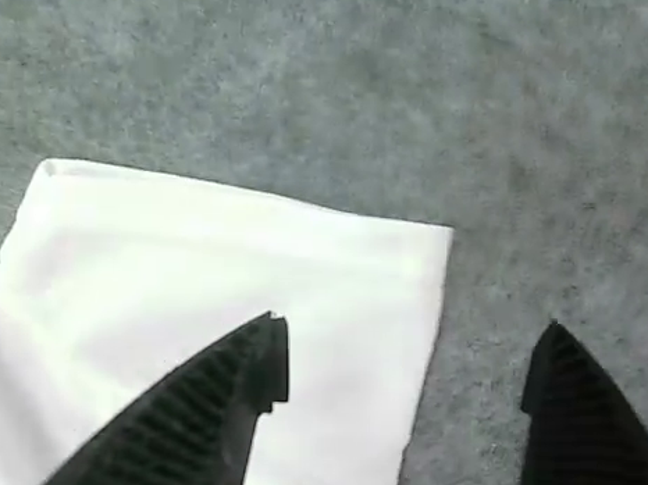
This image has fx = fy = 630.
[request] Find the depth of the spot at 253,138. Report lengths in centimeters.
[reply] 16.1
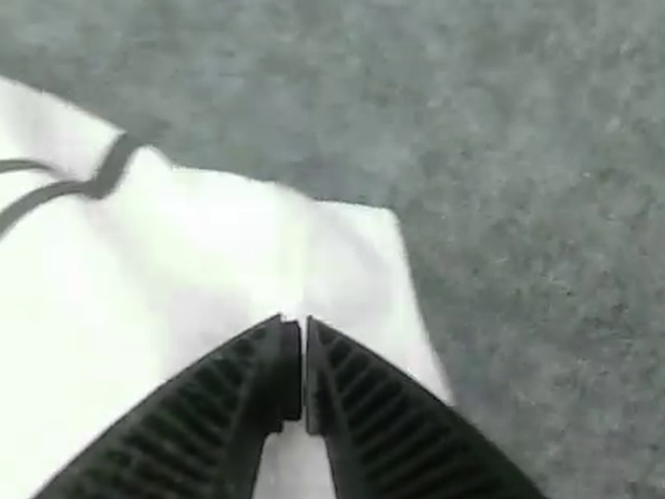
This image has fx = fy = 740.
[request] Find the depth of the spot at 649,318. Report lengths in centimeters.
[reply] 14.4
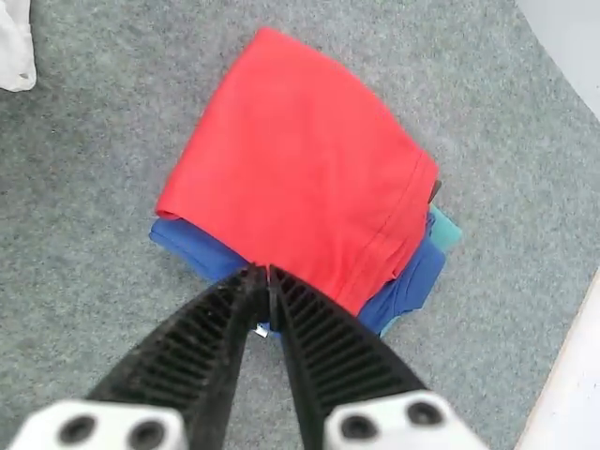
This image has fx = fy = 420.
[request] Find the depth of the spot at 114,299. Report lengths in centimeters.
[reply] 28.2
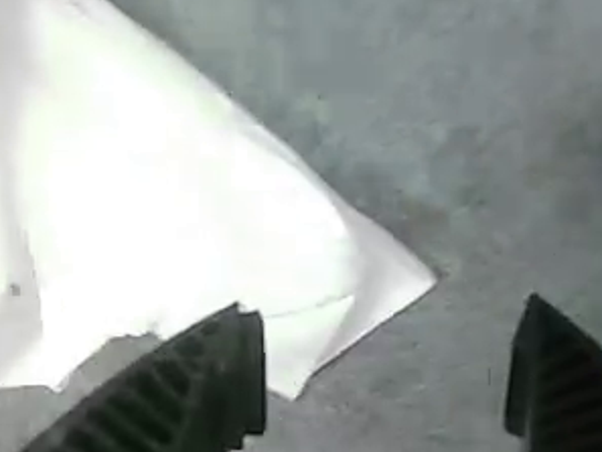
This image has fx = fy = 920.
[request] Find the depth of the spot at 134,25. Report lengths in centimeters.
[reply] 16.7
